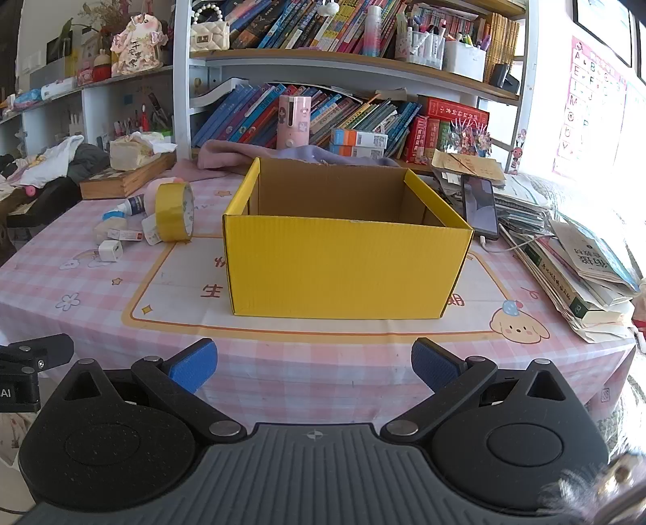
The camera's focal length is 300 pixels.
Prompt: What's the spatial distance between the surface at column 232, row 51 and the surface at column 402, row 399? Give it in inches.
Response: 32.5 in

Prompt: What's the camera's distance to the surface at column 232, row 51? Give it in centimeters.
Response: 60.5 cm

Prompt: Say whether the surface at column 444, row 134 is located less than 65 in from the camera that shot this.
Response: Yep

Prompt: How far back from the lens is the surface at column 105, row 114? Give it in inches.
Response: 31.8 in

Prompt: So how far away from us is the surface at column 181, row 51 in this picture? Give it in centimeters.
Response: 57.6 cm

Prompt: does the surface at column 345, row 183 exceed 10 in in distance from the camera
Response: Yep

